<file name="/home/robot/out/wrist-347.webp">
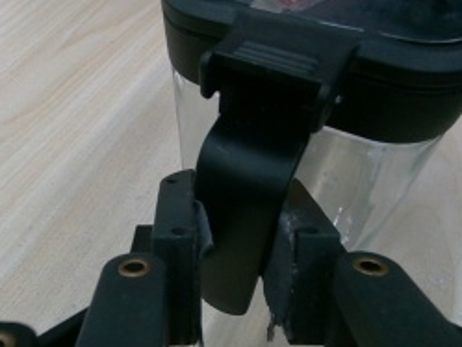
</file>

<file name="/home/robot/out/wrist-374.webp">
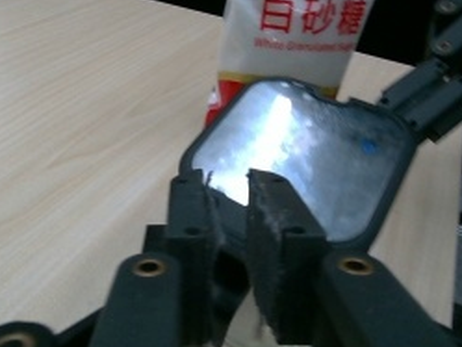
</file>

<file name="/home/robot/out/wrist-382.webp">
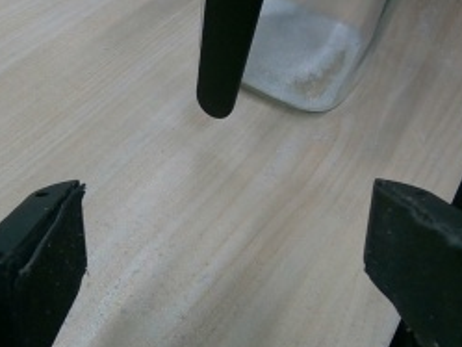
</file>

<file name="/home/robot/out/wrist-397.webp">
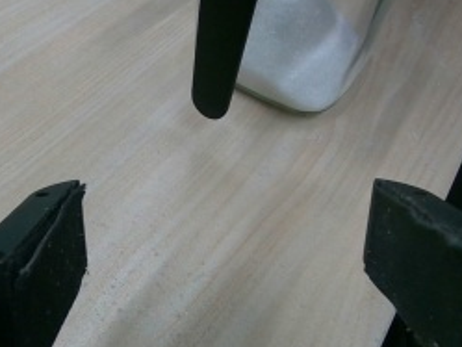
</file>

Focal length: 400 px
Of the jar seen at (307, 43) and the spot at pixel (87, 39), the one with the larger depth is the spot at pixel (87, 39).
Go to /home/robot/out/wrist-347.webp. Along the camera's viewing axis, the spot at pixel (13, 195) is 0.161 m out.
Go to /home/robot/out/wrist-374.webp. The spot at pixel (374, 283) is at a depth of 0.068 m.
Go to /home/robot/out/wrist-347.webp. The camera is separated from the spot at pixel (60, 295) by 0.137 m.
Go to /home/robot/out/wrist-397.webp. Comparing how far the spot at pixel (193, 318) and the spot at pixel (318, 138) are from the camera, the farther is the spot at pixel (318, 138).
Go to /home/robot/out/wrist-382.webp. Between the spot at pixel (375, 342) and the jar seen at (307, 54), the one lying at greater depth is the jar seen at (307, 54).
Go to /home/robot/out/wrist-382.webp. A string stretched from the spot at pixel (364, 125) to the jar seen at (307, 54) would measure 0.045 m.
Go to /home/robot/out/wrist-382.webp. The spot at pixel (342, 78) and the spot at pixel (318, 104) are 0.015 m apart.
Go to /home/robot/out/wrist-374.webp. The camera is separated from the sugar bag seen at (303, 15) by 0.245 m.
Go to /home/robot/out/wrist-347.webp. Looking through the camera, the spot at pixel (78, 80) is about 0.202 m away.
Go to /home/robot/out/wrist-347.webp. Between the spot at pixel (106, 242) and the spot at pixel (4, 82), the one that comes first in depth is the spot at pixel (106, 242).
